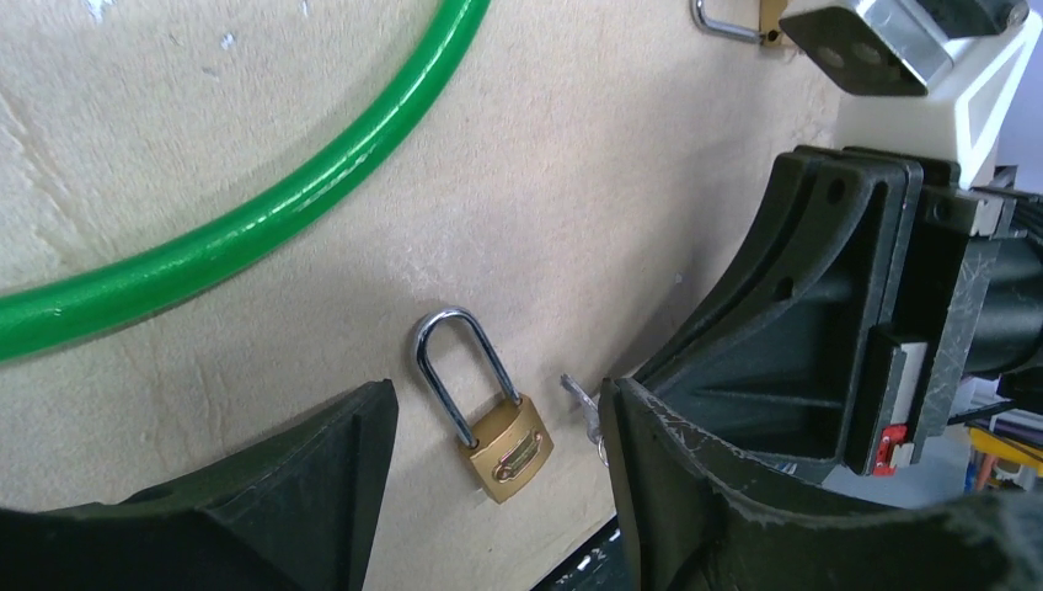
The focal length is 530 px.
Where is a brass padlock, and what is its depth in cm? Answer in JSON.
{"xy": [508, 446], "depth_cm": 17.9}
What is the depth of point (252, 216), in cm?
12.0
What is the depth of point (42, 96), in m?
0.101
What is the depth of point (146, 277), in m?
0.108
